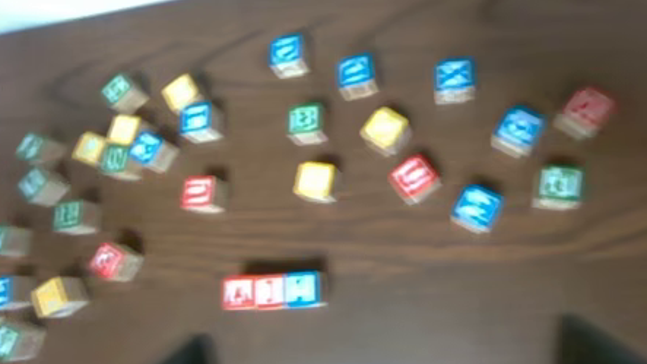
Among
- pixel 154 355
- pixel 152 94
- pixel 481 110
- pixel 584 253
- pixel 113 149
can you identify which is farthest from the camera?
pixel 152 94

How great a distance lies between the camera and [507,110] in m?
0.447

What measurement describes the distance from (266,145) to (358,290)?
0.183 m

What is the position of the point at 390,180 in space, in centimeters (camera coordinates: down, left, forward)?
(-0.1, -6.7, 46.4)

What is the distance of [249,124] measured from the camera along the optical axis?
1.733ft

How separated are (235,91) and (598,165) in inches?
15.07

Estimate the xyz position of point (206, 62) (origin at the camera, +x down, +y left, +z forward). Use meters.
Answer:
(-0.139, 0.134, 0.568)

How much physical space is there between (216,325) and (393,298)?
17.8 centimetres

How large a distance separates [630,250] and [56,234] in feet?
1.950

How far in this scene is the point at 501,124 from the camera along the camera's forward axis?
1.358 ft

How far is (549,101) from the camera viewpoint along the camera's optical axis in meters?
0.437

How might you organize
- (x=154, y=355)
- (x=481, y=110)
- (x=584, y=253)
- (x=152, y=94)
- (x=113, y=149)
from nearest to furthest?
(x=584, y=253), (x=481, y=110), (x=154, y=355), (x=113, y=149), (x=152, y=94)

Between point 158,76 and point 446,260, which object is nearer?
point 446,260

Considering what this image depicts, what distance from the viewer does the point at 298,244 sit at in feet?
1.558

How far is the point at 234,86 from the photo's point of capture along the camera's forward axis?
0.547 meters

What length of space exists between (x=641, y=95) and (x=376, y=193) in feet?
0.873

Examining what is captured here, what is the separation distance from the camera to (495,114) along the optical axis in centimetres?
45.0

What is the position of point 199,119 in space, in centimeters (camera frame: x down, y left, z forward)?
(-6.6, 12.8, 51.2)

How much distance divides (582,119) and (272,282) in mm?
313

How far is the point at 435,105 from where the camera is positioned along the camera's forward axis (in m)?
0.470

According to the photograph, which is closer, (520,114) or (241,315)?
(520,114)

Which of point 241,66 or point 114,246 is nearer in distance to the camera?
point 114,246

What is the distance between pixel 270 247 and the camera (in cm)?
48.3
